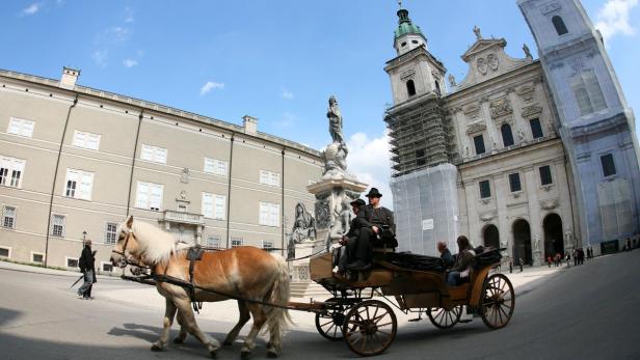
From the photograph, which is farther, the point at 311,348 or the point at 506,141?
the point at 506,141

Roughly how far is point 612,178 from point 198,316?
3516 centimetres

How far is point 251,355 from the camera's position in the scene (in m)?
5.37

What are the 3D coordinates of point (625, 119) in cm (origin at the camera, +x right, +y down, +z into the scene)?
(2467, -486, 3188)

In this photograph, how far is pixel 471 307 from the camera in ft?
20.9

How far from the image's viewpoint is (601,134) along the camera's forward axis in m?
33.1

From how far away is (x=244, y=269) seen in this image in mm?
5547

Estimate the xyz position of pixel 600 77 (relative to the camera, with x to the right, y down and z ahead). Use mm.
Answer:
(23816, -8749, 33625)

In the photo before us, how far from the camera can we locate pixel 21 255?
2964 centimetres

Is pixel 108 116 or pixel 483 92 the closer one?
pixel 108 116

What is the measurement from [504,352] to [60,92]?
130 feet

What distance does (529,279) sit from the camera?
18.9 meters

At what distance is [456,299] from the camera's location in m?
6.35

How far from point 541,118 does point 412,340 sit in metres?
39.2

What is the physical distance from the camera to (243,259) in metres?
5.60

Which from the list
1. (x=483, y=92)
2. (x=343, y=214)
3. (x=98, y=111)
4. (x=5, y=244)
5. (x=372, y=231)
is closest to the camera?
(x=372, y=231)

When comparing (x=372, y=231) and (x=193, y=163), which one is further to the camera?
(x=193, y=163)

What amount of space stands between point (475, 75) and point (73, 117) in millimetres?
40760

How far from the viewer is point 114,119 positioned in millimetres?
36281

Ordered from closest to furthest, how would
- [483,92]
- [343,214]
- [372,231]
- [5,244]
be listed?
[372,231], [343,214], [5,244], [483,92]

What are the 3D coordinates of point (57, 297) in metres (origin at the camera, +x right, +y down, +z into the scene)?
(-7.05, 3.15, 10.62)

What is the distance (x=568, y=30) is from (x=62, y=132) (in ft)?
150

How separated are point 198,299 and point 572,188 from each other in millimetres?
38234
